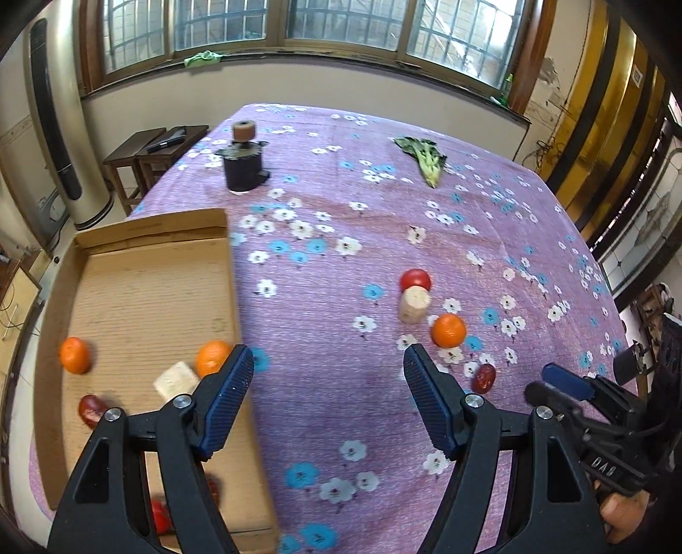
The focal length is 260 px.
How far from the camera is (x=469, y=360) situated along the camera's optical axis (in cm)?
22.6

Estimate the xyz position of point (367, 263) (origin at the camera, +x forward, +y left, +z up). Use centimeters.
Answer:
(28.6, -4.3, 1.8)

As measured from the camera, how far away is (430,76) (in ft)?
2.961

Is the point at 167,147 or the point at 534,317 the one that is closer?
the point at 534,317

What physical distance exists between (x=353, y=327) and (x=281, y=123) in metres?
0.484

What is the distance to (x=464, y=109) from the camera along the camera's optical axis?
994 mm

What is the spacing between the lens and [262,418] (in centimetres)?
17.9

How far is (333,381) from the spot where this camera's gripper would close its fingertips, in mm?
89

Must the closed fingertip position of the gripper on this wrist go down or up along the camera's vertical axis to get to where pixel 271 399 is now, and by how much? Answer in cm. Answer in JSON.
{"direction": "down", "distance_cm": 6.0}

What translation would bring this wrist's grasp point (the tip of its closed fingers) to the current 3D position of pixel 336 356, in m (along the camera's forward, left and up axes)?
(0.088, -0.007, -0.031)

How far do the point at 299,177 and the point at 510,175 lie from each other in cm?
56.0

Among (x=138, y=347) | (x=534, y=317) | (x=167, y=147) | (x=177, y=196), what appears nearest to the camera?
(x=138, y=347)

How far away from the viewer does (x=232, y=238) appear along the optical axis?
0.285 metres

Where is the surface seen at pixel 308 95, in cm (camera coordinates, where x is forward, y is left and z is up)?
(105.2, 9.6, 89.4)

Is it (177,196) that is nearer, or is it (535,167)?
(177,196)

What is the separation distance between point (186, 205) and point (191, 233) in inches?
3.16

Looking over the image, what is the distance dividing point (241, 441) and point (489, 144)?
5.222 ft

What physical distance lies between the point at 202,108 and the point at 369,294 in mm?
1444

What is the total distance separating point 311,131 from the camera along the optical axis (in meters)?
0.487

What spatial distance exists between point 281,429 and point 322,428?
0.031 meters

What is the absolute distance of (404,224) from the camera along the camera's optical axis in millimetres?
313

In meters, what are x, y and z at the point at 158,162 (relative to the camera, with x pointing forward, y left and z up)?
(0.975, 0.809, 0.561)

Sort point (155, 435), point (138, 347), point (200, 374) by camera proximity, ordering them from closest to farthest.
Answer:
1. point (155, 435)
2. point (200, 374)
3. point (138, 347)

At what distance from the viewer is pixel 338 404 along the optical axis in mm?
193

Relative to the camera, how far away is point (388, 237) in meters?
0.311

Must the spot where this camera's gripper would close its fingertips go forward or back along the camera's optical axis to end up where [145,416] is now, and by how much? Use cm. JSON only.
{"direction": "back", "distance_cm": 6.7}
